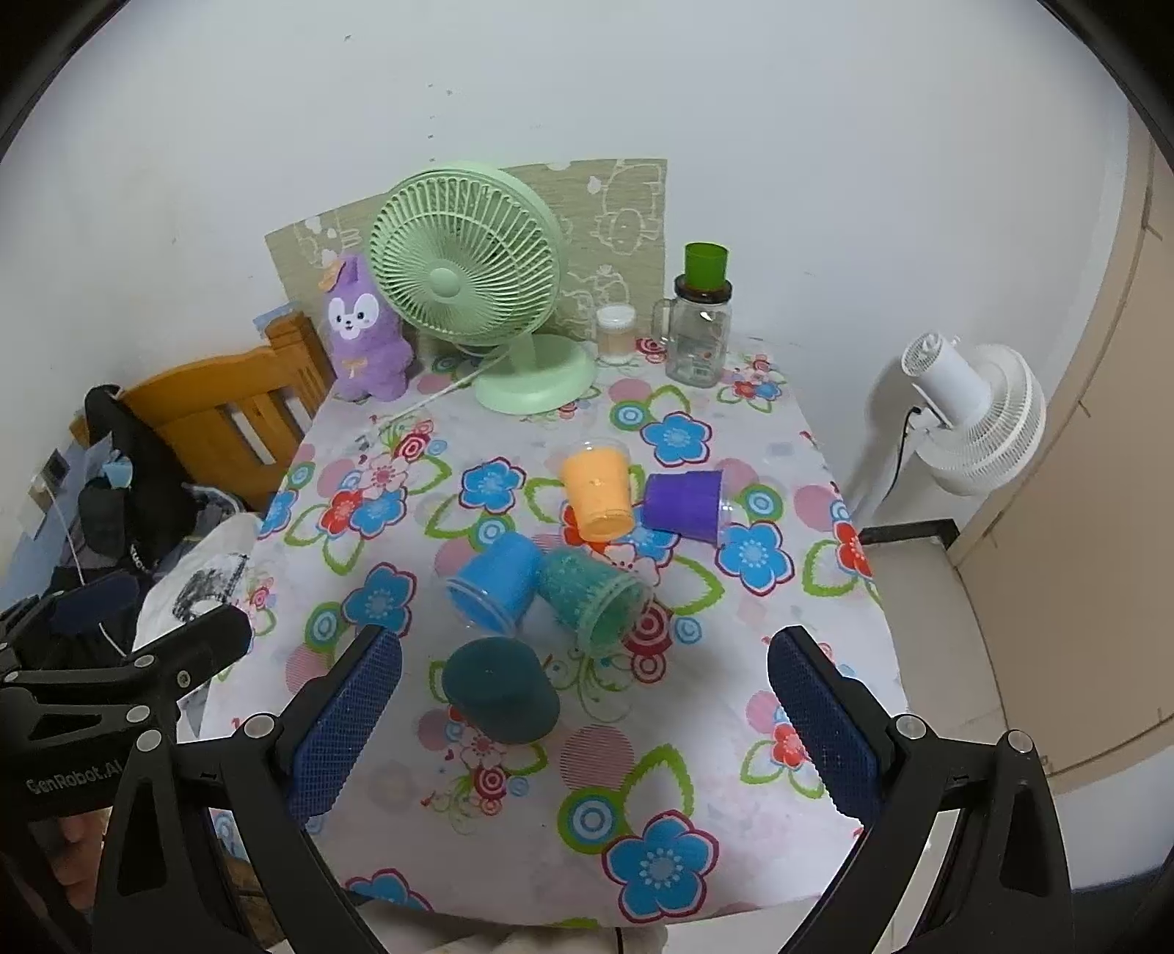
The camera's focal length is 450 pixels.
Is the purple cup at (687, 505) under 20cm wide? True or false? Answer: true
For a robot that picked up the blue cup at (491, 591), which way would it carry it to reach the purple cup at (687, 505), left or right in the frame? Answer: right
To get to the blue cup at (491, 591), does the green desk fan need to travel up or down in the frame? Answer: down
